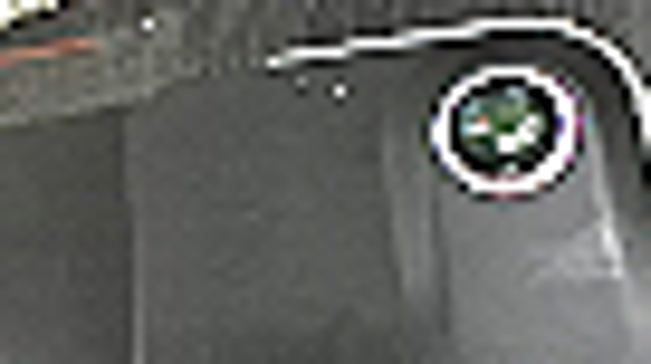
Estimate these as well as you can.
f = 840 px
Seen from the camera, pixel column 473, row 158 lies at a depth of 14.6 inches.
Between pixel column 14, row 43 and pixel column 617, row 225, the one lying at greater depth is pixel column 14, row 43.
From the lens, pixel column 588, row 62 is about 14.8 inches away.
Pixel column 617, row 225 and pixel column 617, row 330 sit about 1.6 inches from each other.
